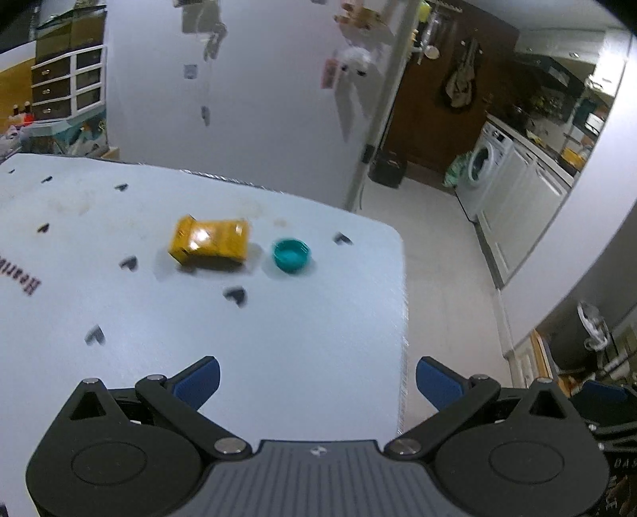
nearer to lens (the point at [238, 276] / the point at [301, 164]): the point at [238, 276]
depth to the point at [129, 89]: 32.9 inches
relative depth the point at [476, 246] wrt the point at [557, 168]: 35.1 inches
larger camera distance the point at [526, 77] or the point at [315, 218]: the point at [526, 77]
